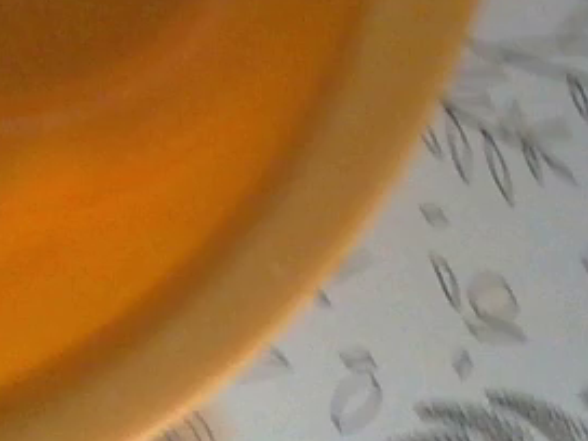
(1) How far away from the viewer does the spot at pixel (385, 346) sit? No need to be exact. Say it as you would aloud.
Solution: One hundred eighteen millimetres
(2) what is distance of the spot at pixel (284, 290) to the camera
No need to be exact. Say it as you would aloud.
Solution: Eighty-three millimetres
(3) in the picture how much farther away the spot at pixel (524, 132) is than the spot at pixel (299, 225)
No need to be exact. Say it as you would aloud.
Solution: Twenty-seven millimetres
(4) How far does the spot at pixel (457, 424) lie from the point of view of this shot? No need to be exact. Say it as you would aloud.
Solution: One hundred twenty millimetres
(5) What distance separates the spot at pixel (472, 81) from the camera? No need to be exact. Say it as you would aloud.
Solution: One hundred nine millimetres
